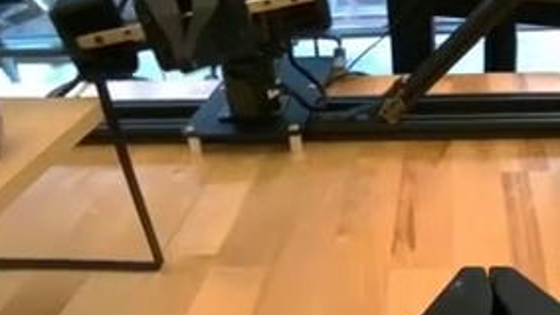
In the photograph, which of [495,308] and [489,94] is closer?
[495,308]

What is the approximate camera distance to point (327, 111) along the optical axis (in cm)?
69.0

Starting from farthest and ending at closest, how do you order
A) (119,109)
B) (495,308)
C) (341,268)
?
(119,109) > (341,268) > (495,308)

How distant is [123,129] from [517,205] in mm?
428

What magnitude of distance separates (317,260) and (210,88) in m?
0.381

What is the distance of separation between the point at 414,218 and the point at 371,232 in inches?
1.61

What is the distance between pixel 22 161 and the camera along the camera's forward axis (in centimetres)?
39.5

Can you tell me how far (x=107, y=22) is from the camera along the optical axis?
493 mm

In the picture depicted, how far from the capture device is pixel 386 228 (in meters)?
0.530

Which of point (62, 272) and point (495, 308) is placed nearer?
point (495, 308)

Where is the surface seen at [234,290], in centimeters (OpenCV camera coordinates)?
(-3.2, 10.0, 49.6)

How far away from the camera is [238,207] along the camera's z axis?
597 millimetres

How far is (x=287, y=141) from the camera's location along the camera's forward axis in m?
0.688

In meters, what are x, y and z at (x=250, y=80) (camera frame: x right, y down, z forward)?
(-0.027, -0.078, 0.683)

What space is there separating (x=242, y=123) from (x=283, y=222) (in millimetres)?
171

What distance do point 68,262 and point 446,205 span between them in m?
0.315

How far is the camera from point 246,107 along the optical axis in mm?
700

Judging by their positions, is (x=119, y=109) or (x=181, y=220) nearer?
(x=181, y=220)

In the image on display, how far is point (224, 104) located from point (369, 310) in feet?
1.179

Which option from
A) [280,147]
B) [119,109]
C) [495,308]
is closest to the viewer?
[495,308]

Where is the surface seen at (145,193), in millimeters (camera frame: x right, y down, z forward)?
(-122, 34, 643)

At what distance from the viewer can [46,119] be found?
1.446 feet

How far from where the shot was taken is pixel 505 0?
568 mm
